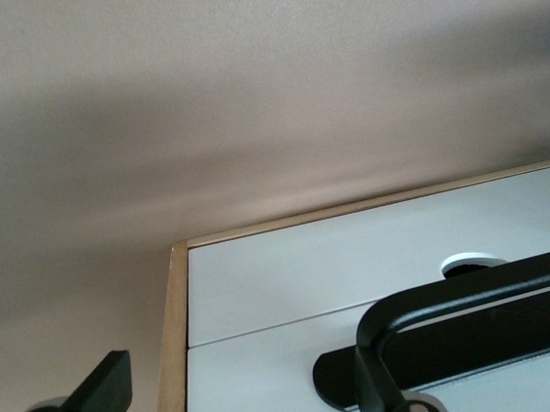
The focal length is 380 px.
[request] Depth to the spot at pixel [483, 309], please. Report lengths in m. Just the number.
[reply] 0.177
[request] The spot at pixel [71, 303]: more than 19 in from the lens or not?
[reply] no
